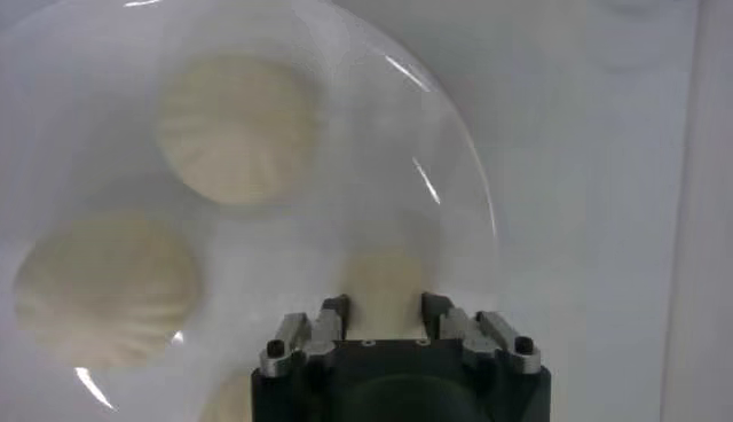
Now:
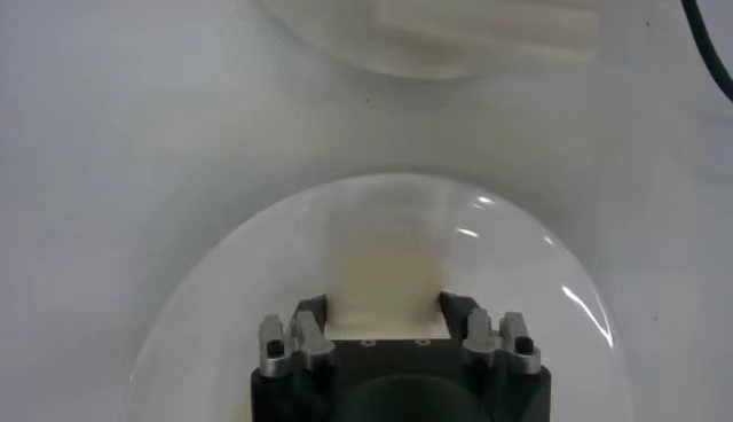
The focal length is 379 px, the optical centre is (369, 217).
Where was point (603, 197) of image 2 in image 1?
[496, 64]
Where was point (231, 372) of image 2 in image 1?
[47, 192]
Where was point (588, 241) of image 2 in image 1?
[477, 107]
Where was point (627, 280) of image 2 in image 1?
[513, 154]
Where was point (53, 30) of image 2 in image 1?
out of view
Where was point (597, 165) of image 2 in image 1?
[493, 29]
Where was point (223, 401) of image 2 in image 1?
[36, 226]
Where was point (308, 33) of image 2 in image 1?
out of view
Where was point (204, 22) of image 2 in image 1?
out of view
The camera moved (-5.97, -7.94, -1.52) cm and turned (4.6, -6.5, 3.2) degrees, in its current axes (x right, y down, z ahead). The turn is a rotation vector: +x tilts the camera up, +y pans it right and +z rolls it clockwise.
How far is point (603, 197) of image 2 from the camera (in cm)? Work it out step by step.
Same point in image 1: (496, 64)
Lens distortion: small
Without the rotation = (496, 64) rotated by (-4.6, 6.5, -3.2) degrees = (533, 84)
Disparity in y = 84 - 197 = -113 px
Pixels from centre = 84 - 217 = -133 px
Depth = (focal length * move down - pixels from centre * move ahead) / disparity = (379 * (-7.94) - (-133) * (-1.52)) / (-113) = (-3009.26 - 202.16) / (-113) = -3211.42 / (-113) = 28.4 cm
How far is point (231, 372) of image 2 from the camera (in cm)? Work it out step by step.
Same point in image 1: (47, 192)
Lens distortion: small
Without the rotation = (47, 192) rotated by (-4.6, 6.5, -3.2) degrees = (115, 239)
Disparity in y = 239 - 372 = -133 px
Pixels from centre = 239 - 217 = 22 px
Depth = (focal length * move down - pixels from centre * move ahead) / disparity = (379 * (-7.94) - 22 * (-1.52)) / (-133) = (-3009.26 - (-33.44)) / (-133) = -2975.82 / (-133) = 22.4 cm
